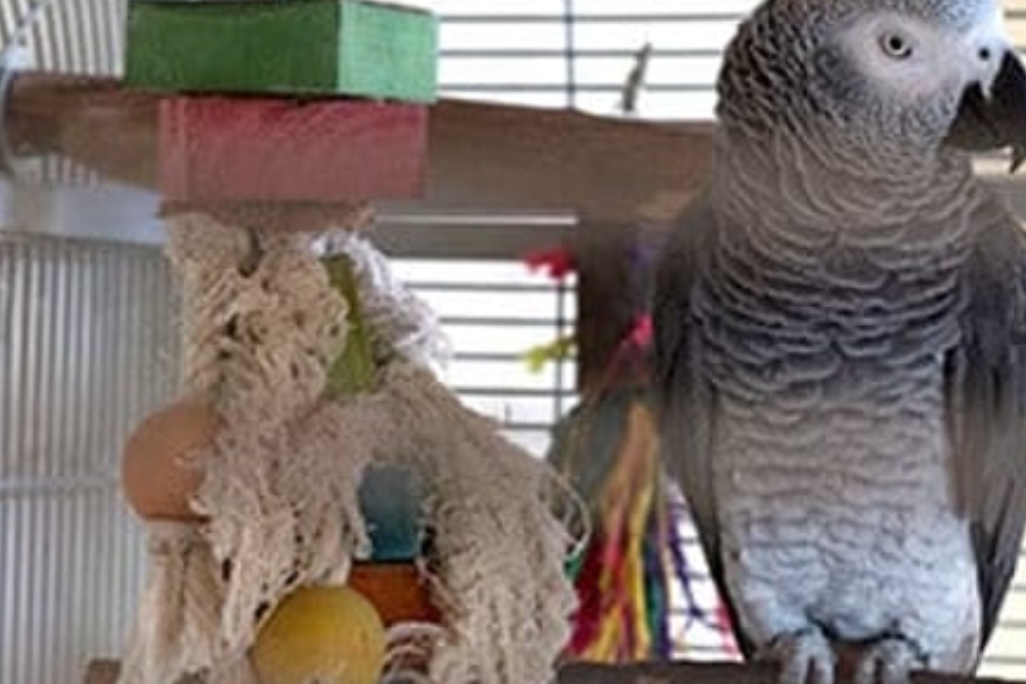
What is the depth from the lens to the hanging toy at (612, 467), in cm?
174.8
